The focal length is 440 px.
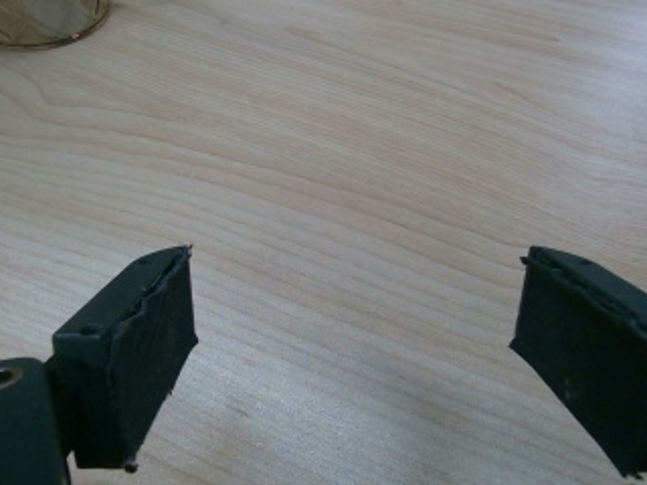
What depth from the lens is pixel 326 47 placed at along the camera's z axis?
234 mm

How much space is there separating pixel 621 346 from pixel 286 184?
0.132 meters

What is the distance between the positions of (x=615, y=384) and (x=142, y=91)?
0.701 ft

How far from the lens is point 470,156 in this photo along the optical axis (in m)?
0.190

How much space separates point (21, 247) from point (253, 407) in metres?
0.104

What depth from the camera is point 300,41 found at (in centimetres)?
23.6

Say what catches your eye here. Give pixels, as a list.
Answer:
- gold wire cup [29,21]

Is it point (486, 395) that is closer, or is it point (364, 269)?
point (486, 395)

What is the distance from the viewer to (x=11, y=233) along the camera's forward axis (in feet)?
0.521

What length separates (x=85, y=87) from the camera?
20.8 centimetres

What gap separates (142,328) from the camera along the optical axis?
72mm

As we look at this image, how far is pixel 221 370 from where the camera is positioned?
134mm

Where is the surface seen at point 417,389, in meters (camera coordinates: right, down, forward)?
(0.028, 0.044, 0.133)

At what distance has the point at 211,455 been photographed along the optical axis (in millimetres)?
120

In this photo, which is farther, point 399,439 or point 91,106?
point 91,106

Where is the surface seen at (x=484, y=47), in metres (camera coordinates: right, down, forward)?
(0.088, -0.107, 0.240)

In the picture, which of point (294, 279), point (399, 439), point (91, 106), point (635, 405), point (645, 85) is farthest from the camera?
point (645, 85)

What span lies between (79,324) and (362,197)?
0.126 m
